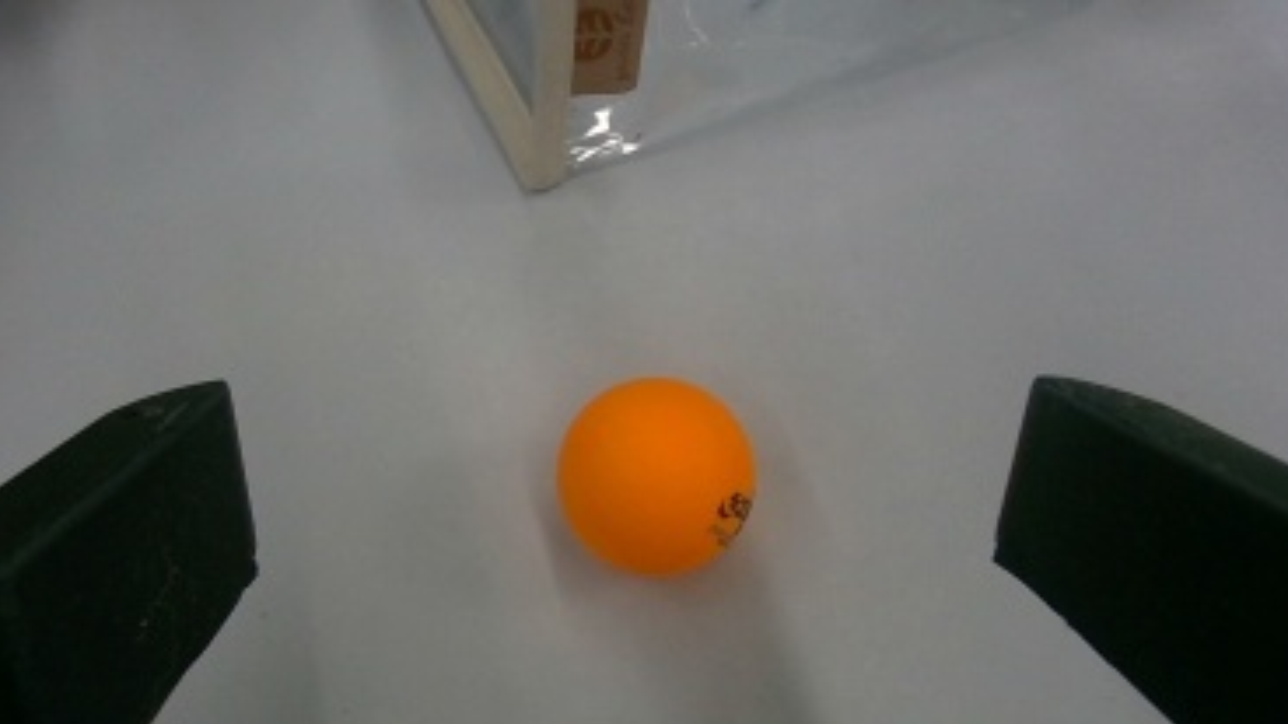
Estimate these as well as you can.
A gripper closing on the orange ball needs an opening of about four centimetres.
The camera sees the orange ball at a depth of fourteen centimetres.
